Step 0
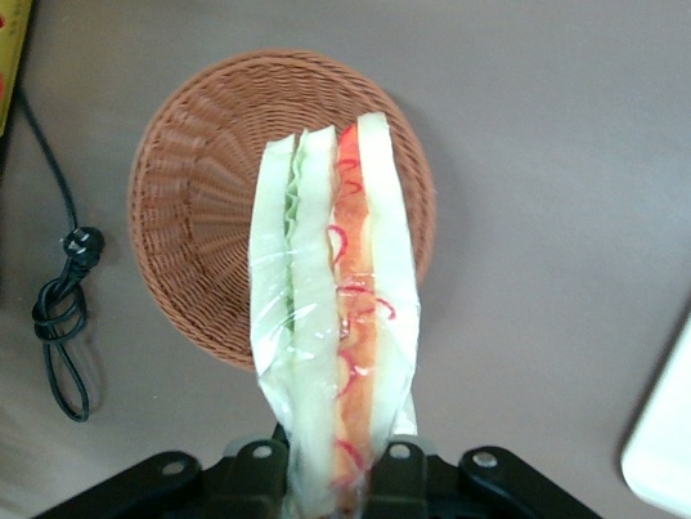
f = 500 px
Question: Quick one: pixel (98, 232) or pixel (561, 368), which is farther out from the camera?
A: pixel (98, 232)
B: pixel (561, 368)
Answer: A

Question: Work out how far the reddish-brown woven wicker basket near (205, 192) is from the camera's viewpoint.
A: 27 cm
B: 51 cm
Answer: B

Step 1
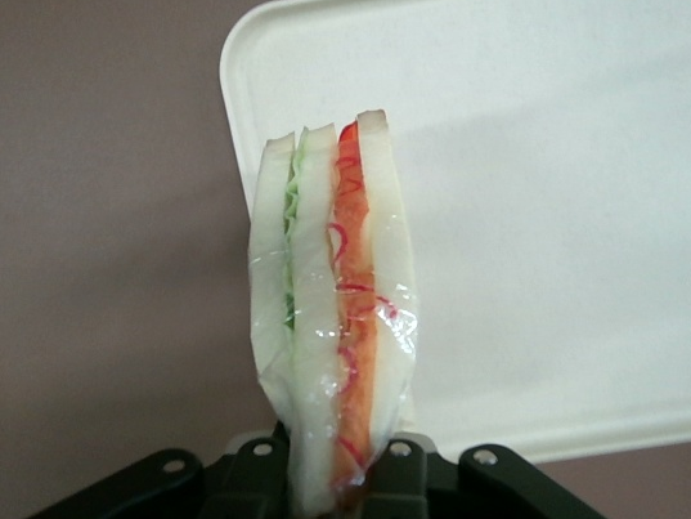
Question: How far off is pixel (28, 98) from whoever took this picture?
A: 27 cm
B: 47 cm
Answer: A

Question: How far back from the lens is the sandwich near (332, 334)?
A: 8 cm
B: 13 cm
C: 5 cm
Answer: B

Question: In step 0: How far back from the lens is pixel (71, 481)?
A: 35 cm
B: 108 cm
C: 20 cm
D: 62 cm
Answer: D

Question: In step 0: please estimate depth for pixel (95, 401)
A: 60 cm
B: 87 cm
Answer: A

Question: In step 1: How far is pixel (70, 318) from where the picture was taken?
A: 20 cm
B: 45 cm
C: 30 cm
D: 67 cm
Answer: C

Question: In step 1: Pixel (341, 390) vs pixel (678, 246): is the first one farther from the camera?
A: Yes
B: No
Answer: B

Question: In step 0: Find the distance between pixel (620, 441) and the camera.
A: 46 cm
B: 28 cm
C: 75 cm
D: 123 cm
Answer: A

